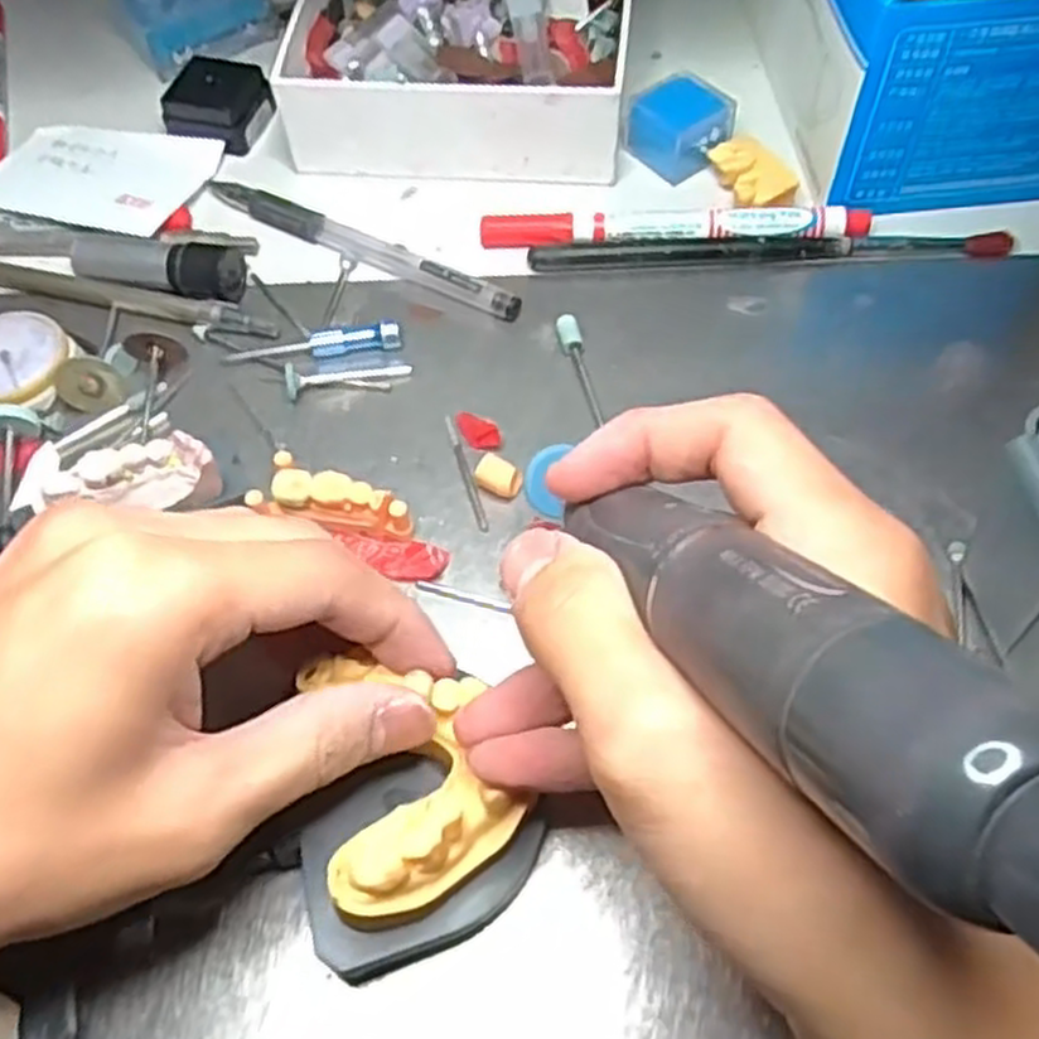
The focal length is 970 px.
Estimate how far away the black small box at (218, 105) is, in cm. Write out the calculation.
Edges: (169, 85), (270, 119)
Physical size across the line of sight: about 4.2 cm
Apparent size = sqrt((270 - 169)^2 + (119 - 85)^2) = 107 px
Distance from the camera = focal length * physical size / apparent size = 970 * 4.2 / 107 = 38.1 cm
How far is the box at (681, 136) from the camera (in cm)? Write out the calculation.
Edges: (708, 83), (643, 165)
Physical size across the line of sight: about 3.9 cm
Apparent size = sqrt((708 - 643)^2 + (165 - 83)^2) = 105 px
Distance from the camera = focal length * physical size / apparent size = 970 * 3.9 / 105 = 36.0 cm
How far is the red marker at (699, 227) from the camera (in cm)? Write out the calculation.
Edges: (479, 232), (872, 222)
Physical size across the line of sight: about 13.9 cm
Apparent size = sqrt((872 - 479)^2 + (232 - 222)^2) = 393 px
Distance from the camera = focal length * physical size / apparent size = 970 * 13.9 / 393 = 34.3 cm
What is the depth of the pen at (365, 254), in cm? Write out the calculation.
Edges: (208, 183), (519, 313)
Physical size across the line of sight: about 12.1 cm
Apparent size = sqrt((519 - 208)^2 + (313 - 183)^2) = 337 px
Distance from the camera = focal length * physical size / apparent size = 970 * 12.1 / 337 = 34.8 cm
